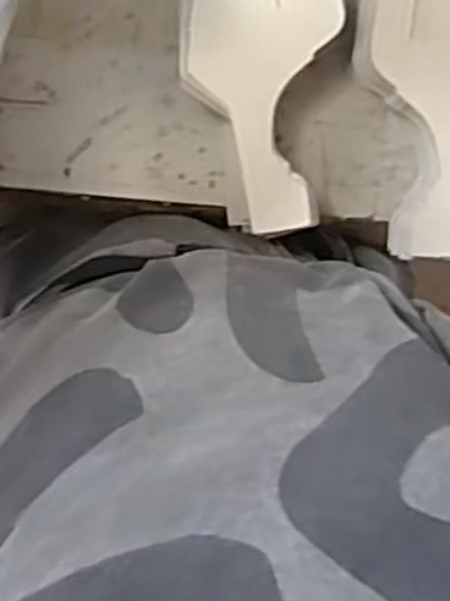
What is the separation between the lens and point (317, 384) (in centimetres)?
36.5

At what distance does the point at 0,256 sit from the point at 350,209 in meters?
0.246

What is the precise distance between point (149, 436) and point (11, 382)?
10.7cm

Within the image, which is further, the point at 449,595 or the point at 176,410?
the point at 176,410

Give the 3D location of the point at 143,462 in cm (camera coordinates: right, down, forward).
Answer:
(-3.0, 5.8, 32.4)

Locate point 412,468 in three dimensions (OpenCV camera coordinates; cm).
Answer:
(6.0, 5.3, 29.2)

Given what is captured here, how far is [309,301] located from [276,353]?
6.9 cm

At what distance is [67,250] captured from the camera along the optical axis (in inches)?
23.60

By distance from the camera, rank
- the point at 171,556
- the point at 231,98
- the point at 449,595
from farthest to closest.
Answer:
the point at 231,98, the point at 171,556, the point at 449,595

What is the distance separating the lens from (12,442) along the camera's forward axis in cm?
36.0

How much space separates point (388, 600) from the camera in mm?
253

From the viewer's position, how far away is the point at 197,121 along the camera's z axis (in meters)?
0.588

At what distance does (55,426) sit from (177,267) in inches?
5.64

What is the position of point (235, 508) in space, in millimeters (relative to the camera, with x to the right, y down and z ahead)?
(3, 68, 297)

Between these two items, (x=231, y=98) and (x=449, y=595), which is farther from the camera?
(x=231, y=98)

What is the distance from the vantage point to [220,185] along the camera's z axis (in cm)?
60.0

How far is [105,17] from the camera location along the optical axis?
57.0cm

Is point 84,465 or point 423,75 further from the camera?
point 423,75

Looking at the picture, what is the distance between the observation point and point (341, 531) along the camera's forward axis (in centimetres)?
27.1

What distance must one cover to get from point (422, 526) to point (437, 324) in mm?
245

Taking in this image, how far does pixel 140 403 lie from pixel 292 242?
0.256m

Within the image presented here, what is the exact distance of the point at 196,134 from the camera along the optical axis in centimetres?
59.1

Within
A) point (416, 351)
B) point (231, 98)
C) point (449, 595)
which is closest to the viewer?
point (449, 595)
